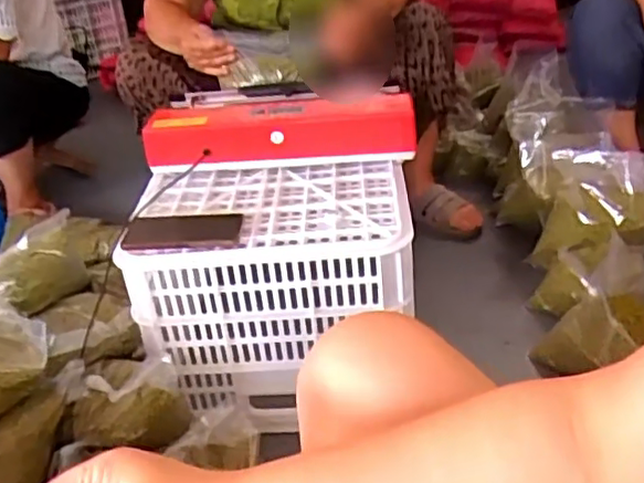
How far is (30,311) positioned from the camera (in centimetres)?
100.9

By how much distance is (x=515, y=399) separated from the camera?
1.320ft

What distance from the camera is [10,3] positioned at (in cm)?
147.3

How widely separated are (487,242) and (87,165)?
3.835ft

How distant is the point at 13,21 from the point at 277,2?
1.986ft

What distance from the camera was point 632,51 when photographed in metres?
1.387

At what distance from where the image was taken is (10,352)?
836 mm

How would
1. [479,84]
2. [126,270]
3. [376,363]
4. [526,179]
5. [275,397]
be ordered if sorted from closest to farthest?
1. [376,363]
2. [126,270]
3. [275,397]
4. [526,179]
5. [479,84]

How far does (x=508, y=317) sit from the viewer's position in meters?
1.254

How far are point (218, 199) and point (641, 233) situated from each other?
28.42 inches

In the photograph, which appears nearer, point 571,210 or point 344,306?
point 344,306

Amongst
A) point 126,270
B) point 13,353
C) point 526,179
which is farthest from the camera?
point 526,179

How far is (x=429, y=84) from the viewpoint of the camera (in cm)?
139.6

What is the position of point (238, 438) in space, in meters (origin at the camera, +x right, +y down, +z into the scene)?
(-0.115, 0.269, 0.932)

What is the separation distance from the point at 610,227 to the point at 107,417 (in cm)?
88.5

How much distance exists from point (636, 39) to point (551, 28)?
110.0 centimetres

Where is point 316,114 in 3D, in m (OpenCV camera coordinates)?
(-0.009, -0.204, 1.078)

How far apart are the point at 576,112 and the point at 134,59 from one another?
3.036ft

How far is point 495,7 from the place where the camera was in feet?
7.623

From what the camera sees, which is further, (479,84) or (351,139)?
(479,84)

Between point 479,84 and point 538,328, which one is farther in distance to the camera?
point 479,84

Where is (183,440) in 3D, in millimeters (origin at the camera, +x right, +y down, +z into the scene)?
(-185, 266, 908)

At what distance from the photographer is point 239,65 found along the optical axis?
49.70 inches
